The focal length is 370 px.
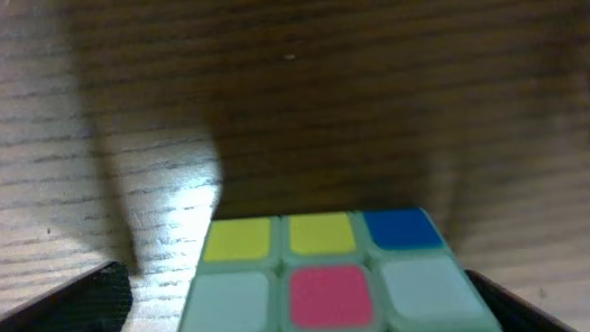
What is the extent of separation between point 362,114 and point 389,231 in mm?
28

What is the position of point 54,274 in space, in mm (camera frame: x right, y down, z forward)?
(-67, 30, 99)

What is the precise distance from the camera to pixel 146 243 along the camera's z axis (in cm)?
9.7

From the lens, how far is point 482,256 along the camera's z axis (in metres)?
0.104

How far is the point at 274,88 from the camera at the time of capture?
80mm

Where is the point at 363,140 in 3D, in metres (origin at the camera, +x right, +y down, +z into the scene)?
(0.016, -0.006, 0.087)

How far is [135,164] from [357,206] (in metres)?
0.056

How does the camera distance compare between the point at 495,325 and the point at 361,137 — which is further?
the point at 361,137

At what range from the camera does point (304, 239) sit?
8.5 centimetres

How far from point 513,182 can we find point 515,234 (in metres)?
0.018

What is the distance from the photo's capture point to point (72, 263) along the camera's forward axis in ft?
0.322

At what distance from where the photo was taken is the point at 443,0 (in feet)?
0.243

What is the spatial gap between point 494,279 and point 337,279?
0.206ft

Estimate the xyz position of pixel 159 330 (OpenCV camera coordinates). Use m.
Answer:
(-0.042, 0.051, 0.111)

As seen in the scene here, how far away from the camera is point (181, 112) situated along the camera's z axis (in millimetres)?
81

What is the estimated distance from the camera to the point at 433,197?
0.095m

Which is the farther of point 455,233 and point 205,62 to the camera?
point 455,233

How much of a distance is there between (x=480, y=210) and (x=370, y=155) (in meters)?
0.035

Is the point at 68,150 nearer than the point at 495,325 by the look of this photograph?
No

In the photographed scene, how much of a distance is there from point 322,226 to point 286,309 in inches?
1.05

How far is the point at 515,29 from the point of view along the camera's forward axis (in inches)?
3.04
